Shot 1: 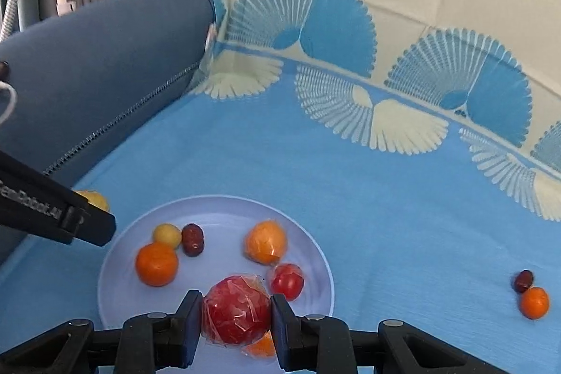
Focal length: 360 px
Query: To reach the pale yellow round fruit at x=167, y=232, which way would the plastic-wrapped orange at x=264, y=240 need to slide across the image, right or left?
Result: Left
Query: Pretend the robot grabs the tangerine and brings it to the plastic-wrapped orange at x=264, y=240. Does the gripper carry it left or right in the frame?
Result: Right
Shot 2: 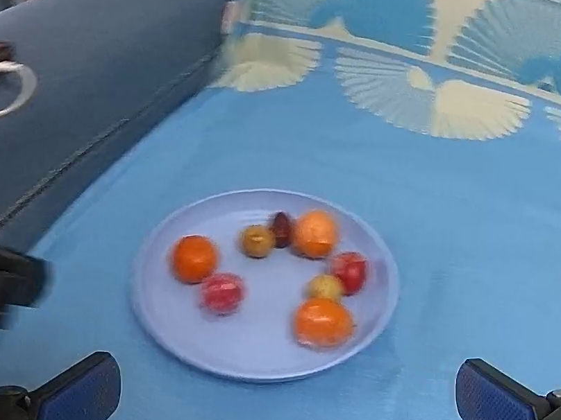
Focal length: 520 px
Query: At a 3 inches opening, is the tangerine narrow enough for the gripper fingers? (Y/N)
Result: Y
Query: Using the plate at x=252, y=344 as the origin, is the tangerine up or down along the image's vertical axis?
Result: Up
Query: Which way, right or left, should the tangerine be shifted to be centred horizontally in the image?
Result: Right
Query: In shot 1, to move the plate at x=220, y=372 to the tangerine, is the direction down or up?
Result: Up
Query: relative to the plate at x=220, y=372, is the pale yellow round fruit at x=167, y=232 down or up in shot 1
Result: Up
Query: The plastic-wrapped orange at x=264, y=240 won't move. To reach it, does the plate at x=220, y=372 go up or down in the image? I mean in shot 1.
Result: Up
